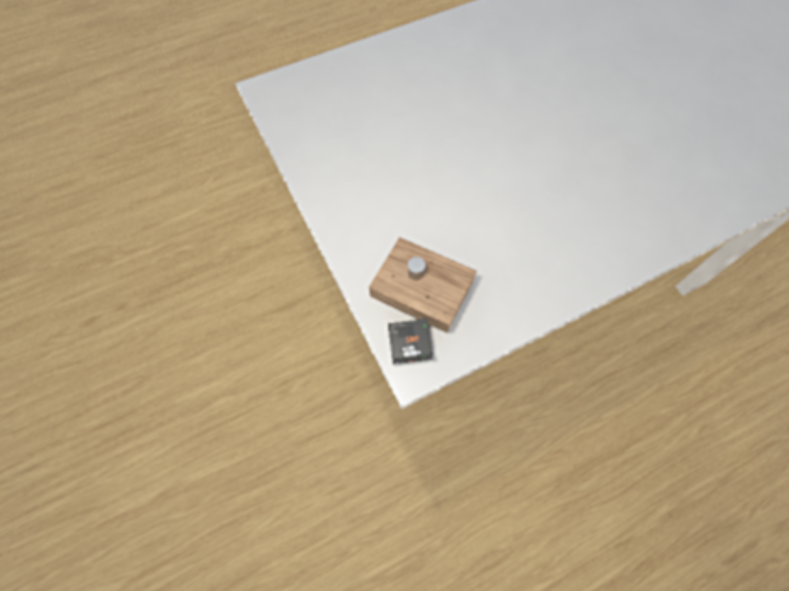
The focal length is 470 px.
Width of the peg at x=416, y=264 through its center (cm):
3.9 cm
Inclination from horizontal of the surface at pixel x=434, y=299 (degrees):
1 degree
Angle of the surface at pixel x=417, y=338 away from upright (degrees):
90 degrees
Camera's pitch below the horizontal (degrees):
64 degrees
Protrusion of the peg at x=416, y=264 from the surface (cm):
4.1 cm
